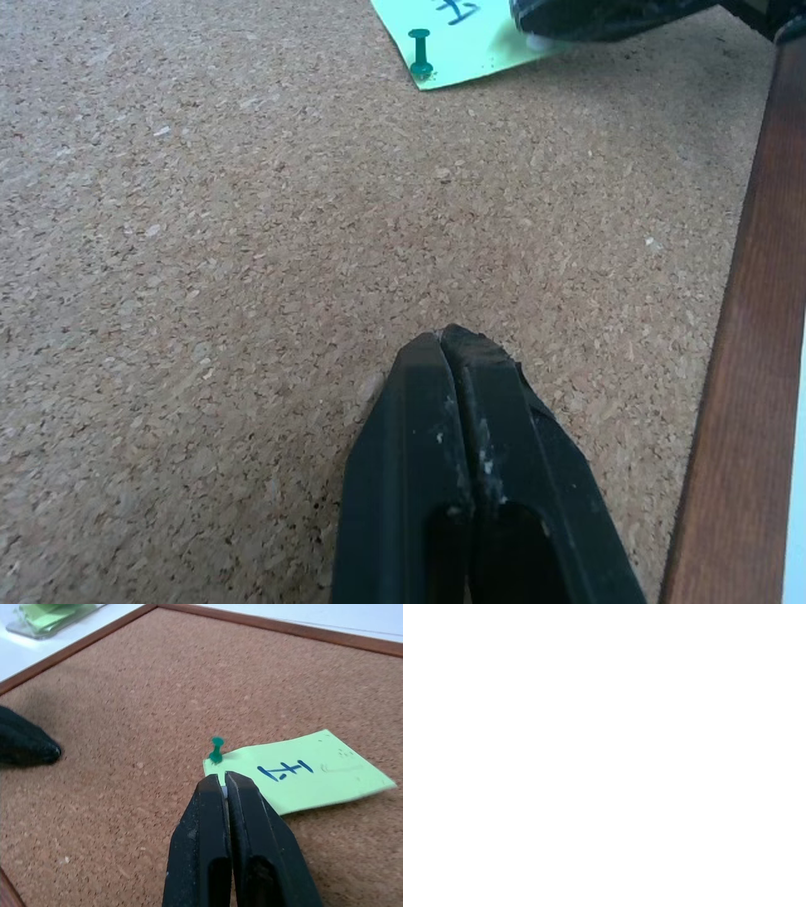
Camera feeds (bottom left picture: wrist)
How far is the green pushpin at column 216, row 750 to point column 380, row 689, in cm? roughly 12 cm
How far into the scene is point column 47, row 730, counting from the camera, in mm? roughly 173 mm
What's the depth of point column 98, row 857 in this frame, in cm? roughly 11 cm
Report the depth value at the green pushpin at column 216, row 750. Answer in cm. roughly 13 cm
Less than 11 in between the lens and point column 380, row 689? yes
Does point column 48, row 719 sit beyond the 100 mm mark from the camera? yes
